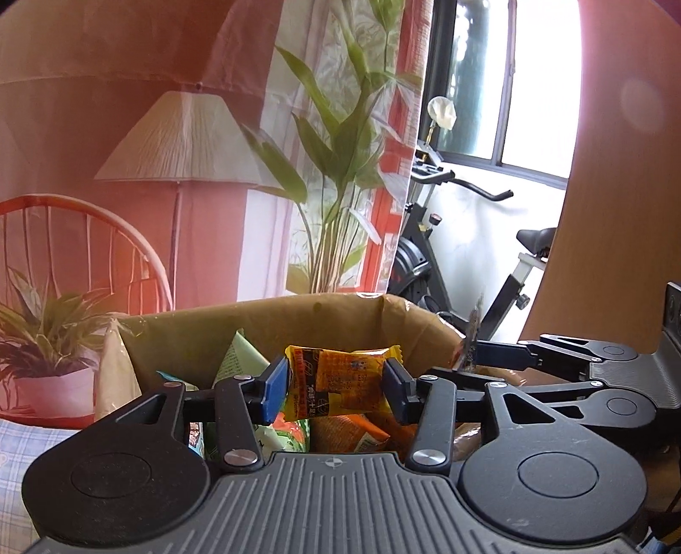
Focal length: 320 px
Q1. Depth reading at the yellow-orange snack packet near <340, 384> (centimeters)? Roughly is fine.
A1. about 13 centimetres

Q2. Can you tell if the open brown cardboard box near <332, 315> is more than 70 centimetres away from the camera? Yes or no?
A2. no

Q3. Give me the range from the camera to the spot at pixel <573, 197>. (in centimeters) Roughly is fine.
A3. about 49 centimetres

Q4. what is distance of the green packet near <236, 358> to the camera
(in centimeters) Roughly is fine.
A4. about 26 centimetres

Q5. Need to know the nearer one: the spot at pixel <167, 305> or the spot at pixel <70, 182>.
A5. the spot at pixel <70, 182>

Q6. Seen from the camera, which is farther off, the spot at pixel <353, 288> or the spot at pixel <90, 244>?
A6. the spot at pixel <353, 288>

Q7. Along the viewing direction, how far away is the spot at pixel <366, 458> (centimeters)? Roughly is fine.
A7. about 6 centimetres

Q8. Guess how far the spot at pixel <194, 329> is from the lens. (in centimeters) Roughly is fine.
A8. about 26 centimetres

